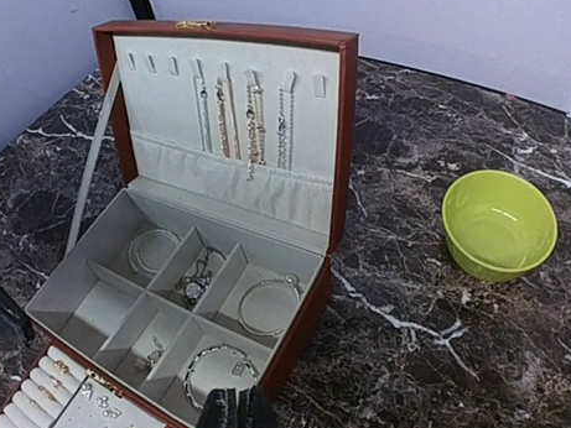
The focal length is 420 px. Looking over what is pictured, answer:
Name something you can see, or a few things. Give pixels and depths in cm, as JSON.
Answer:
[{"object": "tray", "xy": [19, 424], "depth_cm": 29.9}, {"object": "bowl", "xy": [498, 220], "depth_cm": 39.2}, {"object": "box", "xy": [342, 128], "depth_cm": 27.7}]

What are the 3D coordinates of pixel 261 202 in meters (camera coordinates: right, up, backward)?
(-0.020, 0.010, -0.365)

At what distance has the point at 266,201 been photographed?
0.361 m

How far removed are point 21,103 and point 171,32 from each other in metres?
0.545

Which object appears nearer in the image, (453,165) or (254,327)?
(254,327)

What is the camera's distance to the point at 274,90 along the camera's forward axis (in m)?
0.301

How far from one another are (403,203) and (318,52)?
0.223 meters

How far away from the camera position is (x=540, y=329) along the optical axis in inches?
13.05

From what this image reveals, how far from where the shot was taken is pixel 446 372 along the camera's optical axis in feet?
1.064

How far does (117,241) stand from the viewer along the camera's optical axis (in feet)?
1.398

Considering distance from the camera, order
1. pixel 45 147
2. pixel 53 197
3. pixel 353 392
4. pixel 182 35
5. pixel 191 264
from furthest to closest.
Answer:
pixel 45 147 → pixel 53 197 → pixel 191 264 → pixel 353 392 → pixel 182 35

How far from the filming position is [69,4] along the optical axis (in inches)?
26.24

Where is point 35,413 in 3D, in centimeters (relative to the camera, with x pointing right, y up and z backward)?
(-21.8, -18.5, -30.7)

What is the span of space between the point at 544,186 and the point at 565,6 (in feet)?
0.769

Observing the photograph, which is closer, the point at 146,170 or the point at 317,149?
the point at 317,149

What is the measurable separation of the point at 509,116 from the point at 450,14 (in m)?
0.163

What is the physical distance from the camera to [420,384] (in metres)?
0.323

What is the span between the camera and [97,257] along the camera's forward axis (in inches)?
15.96
